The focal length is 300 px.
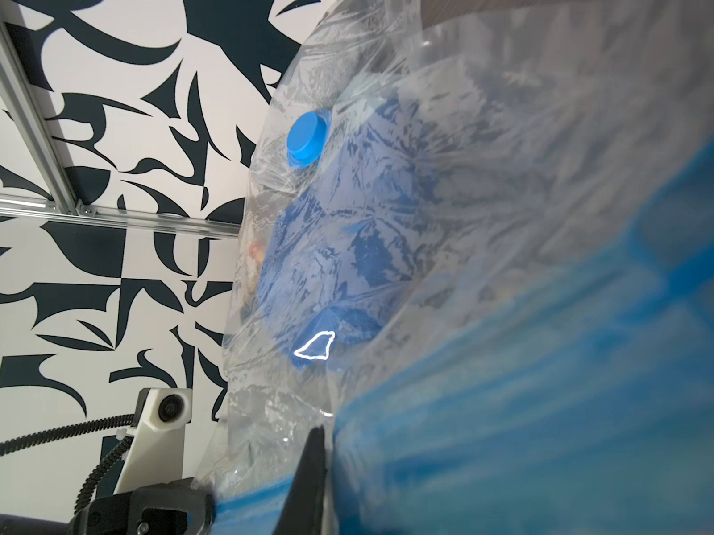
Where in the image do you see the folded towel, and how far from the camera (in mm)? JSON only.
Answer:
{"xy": [346, 259], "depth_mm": 132}

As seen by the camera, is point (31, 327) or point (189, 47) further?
point (31, 327)

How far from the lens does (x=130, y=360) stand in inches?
25.54

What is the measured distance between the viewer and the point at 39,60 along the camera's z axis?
430 mm

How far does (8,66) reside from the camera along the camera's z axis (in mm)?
401

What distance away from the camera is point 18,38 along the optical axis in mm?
402

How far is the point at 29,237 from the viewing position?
0.62 meters

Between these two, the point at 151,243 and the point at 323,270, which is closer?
the point at 323,270

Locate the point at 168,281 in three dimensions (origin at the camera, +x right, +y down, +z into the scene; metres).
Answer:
(-0.484, 0.034, 0.741)

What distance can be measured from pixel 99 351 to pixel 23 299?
0.18 metres

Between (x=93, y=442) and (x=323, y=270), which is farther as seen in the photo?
(x=93, y=442)

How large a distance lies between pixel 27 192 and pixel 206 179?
381mm

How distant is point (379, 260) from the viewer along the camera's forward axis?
0.402 feet

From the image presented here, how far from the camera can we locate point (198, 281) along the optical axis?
0.78 meters

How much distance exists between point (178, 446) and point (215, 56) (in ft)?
1.71

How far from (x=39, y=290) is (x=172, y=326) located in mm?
267

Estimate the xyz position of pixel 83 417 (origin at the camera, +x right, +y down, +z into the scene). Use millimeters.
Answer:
(-557, 285, 578)

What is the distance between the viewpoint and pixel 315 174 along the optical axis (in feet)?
0.58
